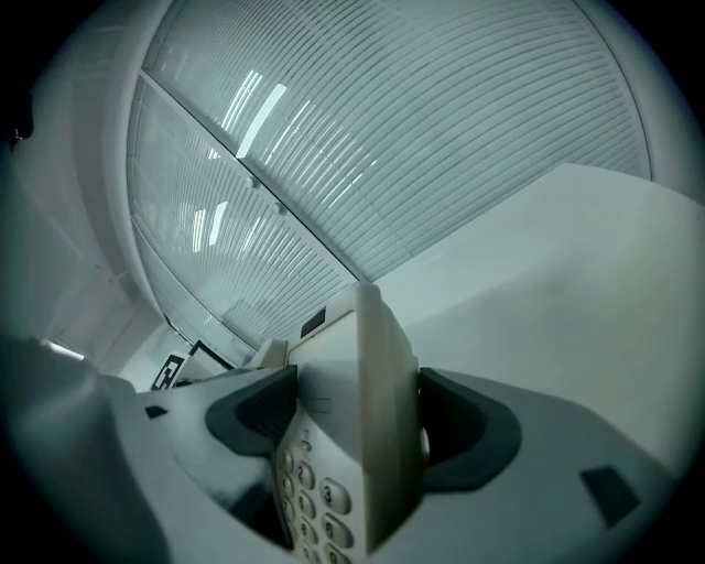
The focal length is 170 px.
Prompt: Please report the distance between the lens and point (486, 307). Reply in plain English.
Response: Around 16.6 cm.

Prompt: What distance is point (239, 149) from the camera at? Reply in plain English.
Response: Roughly 34.2 cm from the viewpoint.

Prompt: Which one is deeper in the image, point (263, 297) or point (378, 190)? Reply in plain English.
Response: Point (263, 297) is more distant.

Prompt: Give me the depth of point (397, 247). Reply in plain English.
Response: 41.8 cm.

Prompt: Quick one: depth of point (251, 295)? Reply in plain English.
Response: Estimated at 72.1 cm.

